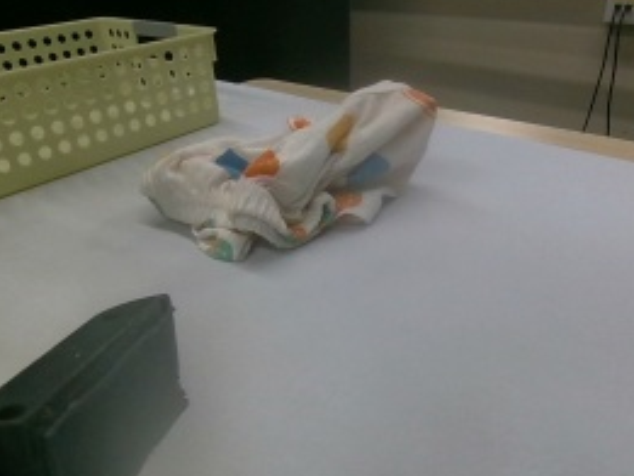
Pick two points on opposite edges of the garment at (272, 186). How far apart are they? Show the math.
Physical span ≈ 16.6 cm
Opposite edges: (174, 219), (428, 134)
Span in the image = √((428 − 174)² + (219 − 134)²) = 268 px
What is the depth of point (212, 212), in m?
0.314
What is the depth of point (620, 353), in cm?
22.9
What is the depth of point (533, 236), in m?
0.312
